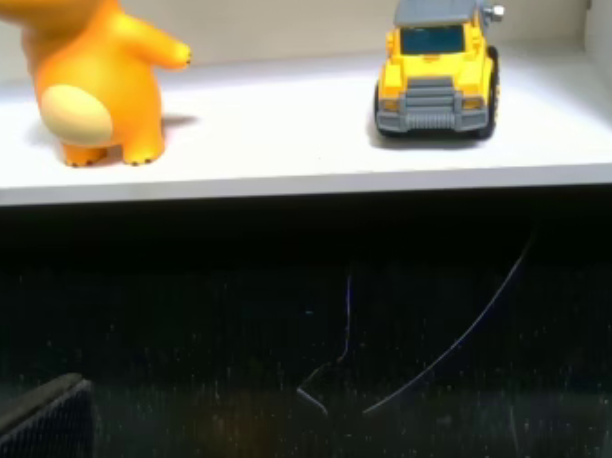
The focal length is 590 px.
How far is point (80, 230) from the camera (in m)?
0.479
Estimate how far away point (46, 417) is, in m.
0.087
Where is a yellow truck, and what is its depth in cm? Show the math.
Position in the image: (439, 60)
Opposite edges: (386, 52), (498, 60)
Span in pixels = √((498 − 386)² + (60 − 52)²) = 112 px
Physical span ≈ 5.8 cm
Distance = focal length × physical span ÷ span in pixels = 590 × 5.8 ÷ 112 = 30.6 cm
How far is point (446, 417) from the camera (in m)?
0.284
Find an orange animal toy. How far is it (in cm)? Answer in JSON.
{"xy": [67, 31], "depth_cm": 29.8}
